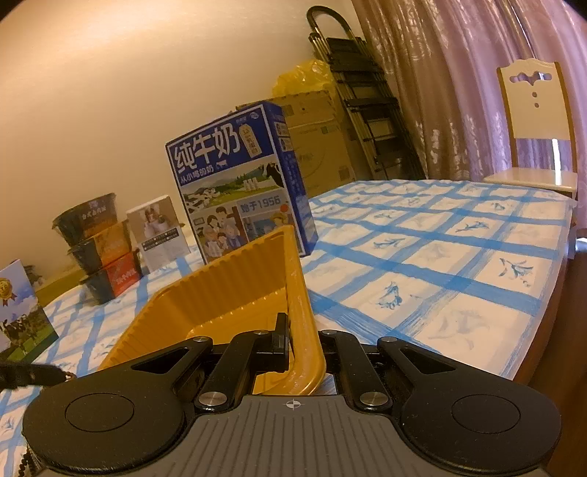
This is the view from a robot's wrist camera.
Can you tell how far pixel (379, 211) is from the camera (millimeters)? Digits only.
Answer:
608
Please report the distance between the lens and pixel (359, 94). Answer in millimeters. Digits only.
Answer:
1467
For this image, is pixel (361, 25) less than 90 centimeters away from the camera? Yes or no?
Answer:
no
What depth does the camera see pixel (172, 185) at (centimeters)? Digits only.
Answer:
120.7
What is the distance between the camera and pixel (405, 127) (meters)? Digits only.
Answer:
1.600
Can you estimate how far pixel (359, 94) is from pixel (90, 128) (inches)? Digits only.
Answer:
60.4
